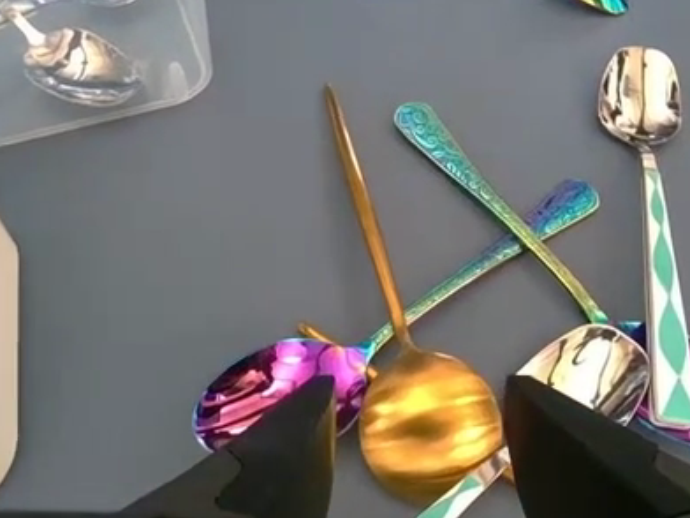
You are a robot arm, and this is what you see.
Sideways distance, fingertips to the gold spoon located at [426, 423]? Should be 0.011 meters to the right.
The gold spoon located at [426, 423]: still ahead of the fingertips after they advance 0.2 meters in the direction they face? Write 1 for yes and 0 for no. 0
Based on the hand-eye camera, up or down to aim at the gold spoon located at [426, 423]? The gripper should go down.
